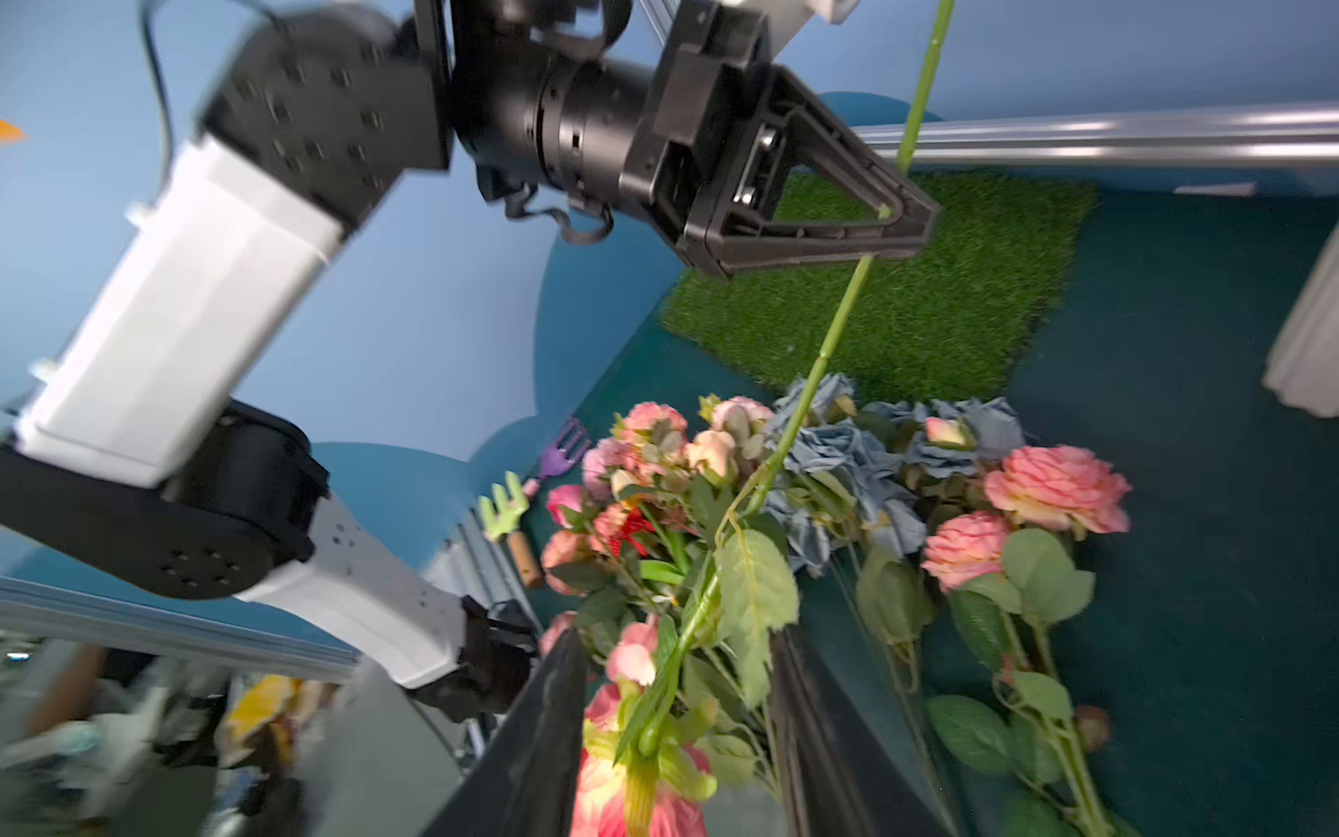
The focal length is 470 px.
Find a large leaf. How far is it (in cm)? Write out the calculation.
Pixel: (973, 734)
Edge pixels: (952, 753), (994, 711)
Span in pixels = √((994 - 952)² + (753 - 711)²) = 59 px
Actual span ≈ 3.8 cm
Depth = focal length · actual span / span in pixels = 470 · 3.8 / 59 = 30.3 cm
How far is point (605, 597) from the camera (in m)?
0.50
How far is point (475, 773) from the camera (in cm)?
6.7
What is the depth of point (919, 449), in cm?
36.7
